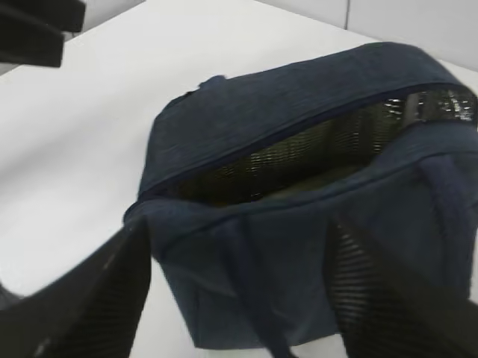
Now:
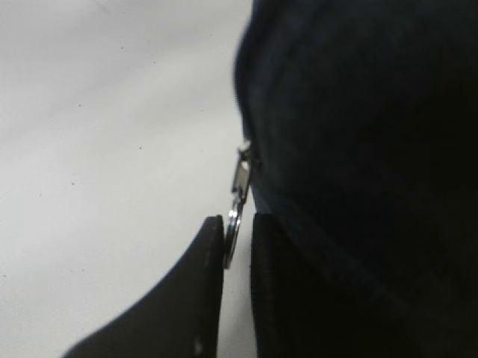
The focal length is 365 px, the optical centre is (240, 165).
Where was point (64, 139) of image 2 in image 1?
[87, 232]
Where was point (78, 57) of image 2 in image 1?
[95, 185]
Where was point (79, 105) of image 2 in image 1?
[95, 212]
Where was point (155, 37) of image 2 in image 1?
[136, 169]
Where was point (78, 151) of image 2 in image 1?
[95, 238]
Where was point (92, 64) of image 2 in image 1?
[102, 188]
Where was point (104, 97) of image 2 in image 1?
[108, 207]
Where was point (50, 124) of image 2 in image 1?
[80, 225]
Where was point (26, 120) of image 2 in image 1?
[68, 223]
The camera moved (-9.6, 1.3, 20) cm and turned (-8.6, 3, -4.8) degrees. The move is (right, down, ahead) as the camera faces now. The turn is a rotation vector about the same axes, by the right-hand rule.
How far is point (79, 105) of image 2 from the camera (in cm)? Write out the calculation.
In image 1: (95, 212)
Lens distortion: small
Without the rotation = (95, 212) rotated by (8.6, -3, 4.8) degrees = (72, 144)
Disparity in y = 144 - 105 = 39 px
Pixels from centre = 144 - 165 = -21 px
Depth = (focal length * move down - pixels from centre * move ahead) / disparity = (365 * 1.3 - (-21) * 20) / 39 = (474.5 - (-420)) / 39 = 894.5 / 39 = 22.9 cm
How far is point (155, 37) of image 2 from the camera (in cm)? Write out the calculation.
In image 1: (136, 169)
Lens distortion: small
Without the rotation = (136, 169) rotated by (8.6, -3, 4.8) degrees = (116, 104)
Disparity in y = 104 - 37 = 67 px
Pixels from centre = 104 - 165 = -61 px
Depth = (focal length * move down - pixels from centre * move ahead) / disparity = (365 * 1.3 - (-61) * 20) / 67 = (474.5 - (-1220)) / 67 = 1694.5 / 67 = 25.3 cm
